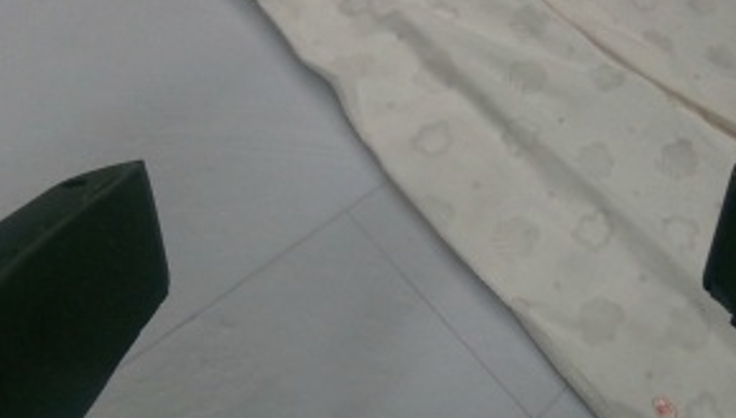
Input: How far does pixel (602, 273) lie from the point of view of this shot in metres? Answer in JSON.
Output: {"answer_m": 0.191}
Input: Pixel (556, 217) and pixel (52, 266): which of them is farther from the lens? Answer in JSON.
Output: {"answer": "pixel (556, 217)"}
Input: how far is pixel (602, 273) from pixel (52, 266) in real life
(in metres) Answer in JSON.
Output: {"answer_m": 0.175}
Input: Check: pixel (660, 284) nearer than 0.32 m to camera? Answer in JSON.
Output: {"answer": true}
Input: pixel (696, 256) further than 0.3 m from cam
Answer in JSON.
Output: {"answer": false}
